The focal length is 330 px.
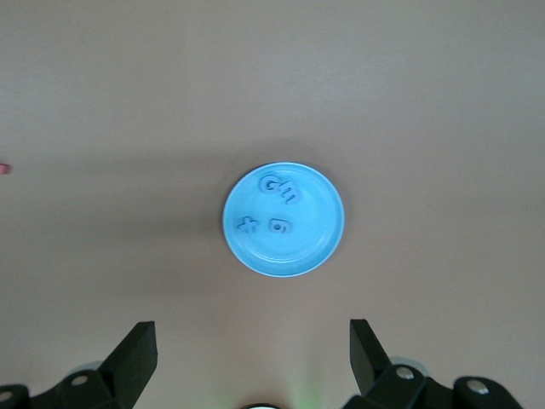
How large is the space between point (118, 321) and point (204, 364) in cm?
18.2

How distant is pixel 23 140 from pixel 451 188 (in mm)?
703

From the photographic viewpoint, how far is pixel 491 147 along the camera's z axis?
54.6 cm

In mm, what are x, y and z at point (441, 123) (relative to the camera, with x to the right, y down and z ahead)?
(272, -133, 532)

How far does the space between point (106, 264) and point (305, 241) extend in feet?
1.15

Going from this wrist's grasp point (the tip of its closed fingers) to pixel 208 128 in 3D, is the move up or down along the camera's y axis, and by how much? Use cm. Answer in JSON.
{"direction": "up", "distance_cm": 18.2}

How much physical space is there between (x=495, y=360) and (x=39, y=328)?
2.911ft

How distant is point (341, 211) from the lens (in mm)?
541

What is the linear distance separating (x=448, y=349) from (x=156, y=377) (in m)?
0.58

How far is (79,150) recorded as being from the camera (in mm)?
519

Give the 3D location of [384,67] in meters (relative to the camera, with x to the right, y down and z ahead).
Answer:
(0.170, -0.214, 0.507)

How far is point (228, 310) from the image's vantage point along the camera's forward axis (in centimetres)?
60.7

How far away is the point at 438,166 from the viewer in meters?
0.55

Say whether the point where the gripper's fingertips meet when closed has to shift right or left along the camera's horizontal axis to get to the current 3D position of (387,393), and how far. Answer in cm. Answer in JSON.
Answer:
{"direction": "right", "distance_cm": 4.4}

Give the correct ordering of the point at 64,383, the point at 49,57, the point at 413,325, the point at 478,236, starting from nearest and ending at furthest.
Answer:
the point at 64,383 → the point at 49,57 → the point at 478,236 → the point at 413,325

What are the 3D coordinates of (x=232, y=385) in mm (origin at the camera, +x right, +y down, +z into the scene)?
(-83, 358, 652)

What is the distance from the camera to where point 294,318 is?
61.7 centimetres

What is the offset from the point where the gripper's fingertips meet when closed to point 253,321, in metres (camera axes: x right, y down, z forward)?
(-0.029, 0.157, 0.452)

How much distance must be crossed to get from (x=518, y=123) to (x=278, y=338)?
1.839 ft

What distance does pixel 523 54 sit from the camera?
50.9 centimetres

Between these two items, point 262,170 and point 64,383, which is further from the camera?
point 262,170

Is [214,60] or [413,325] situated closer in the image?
[214,60]

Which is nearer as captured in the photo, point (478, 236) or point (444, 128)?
point (444, 128)

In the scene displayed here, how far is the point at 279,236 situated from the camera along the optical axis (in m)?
0.57

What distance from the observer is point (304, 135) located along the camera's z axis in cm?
52.9

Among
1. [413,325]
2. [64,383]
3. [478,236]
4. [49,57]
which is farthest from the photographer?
[413,325]

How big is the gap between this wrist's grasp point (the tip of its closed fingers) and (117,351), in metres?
0.06
